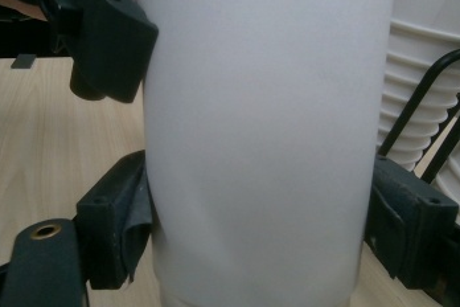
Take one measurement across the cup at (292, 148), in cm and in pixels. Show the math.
True span ≈ 5.8 cm
Endpoints: (146, 148), (374, 148)
Apparent span = 374 - 146 = 228 px
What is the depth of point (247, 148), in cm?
6.2
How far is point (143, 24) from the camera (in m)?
0.06
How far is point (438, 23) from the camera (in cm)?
16.5
